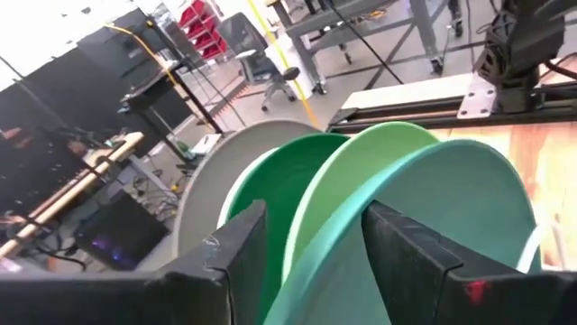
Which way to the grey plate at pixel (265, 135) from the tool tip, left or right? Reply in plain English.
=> It's left for the grey plate.
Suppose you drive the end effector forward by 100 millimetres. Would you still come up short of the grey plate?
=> yes
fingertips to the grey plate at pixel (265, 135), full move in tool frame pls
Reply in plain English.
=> It's 39 millimetres left, 24 millimetres down and 219 millimetres forward in the gripper's frame.
